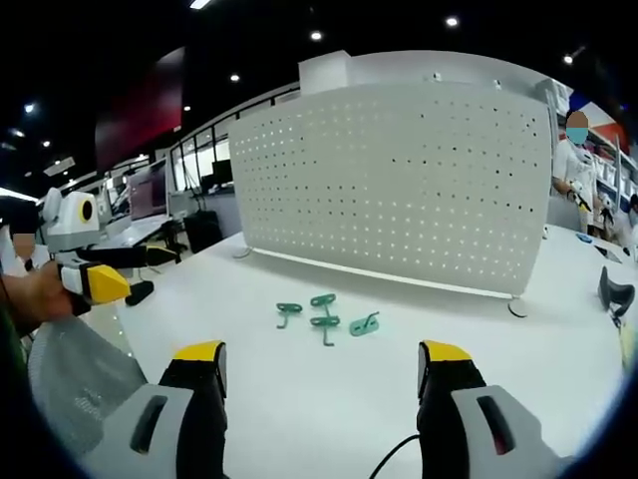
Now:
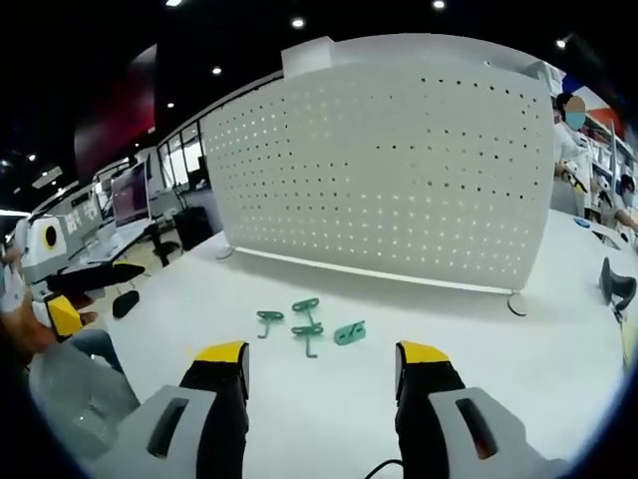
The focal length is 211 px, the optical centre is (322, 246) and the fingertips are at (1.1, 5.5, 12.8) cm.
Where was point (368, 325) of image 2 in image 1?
[381, 319]
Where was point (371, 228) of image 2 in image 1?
[385, 233]
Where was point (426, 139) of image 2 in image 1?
[436, 154]
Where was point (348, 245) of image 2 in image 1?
[363, 249]
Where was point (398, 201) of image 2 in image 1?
[410, 209]
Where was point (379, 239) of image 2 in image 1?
[392, 243]
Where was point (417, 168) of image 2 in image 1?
[427, 180]
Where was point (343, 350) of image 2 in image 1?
[357, 341]
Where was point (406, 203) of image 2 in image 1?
[417, 211]
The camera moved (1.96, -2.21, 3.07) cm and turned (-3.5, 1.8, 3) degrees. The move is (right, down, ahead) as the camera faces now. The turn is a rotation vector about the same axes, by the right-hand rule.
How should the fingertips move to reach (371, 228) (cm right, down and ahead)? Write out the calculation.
Match in image 1: (385, 233)
Lens distortion: small
Without the rotation = (385, 233) rotated by (3.5, -1.8, -3) degrees = (377, 217)
Shift in y = 217 - 228 = -11 px
Pixels from centre = 217 - 246 = -29 px
Depth = (focal length * move down - pixels from centre * move ahead) / shift = (211 * (-2.21) - (-29) * 3.07) / (-11) = (-466.31 - (-89.03)) / (-11) = -377.28 / (-11) = 34.3 cm
Right of the camera: about 8.2 cm
Down from the camera: about -3.1 cm
From the fingertips = (right, down, depth) - fingertips = (8.2, -3.1, 34.3) - (1.1, 5.5, 12.8) = (7.1, -8.6, 21.5) cm
Between the fingers? no
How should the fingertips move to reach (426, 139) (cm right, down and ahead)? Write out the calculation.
Match in image 1: (436, 154)
Lens distortion: too large to triangulate
Depth: about 23.8 cm
Right of the camera: about 14.3 cm
Down from the camera: about -14.8 cm
From the fingertips = (right, down, depth) - fingertips = (14.3, -14.8, 23.8) - (1.1, 5.5, 12.8) = (13.2, -20.3, 11.0) cm
Between the fingers? no
